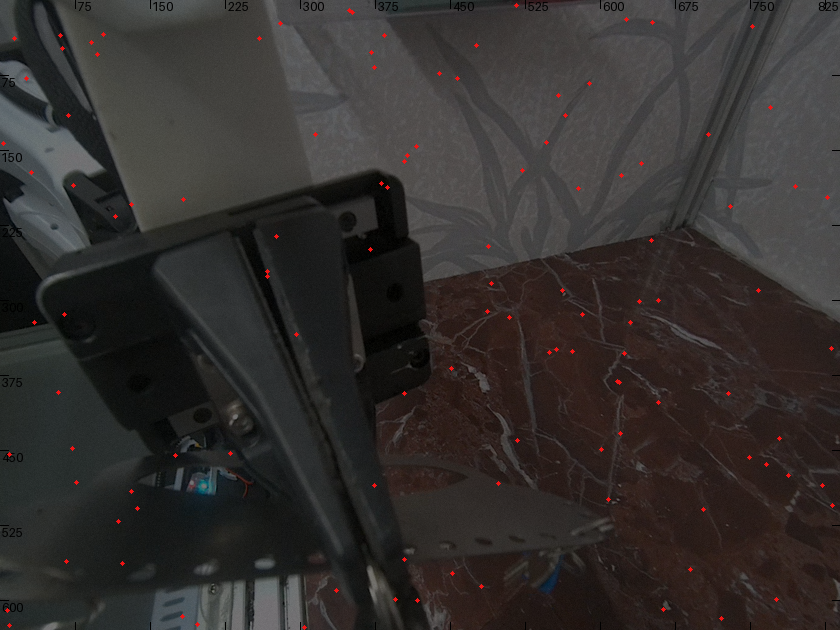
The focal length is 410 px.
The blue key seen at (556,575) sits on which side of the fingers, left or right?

right

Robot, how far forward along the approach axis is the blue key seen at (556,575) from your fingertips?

7.0 in

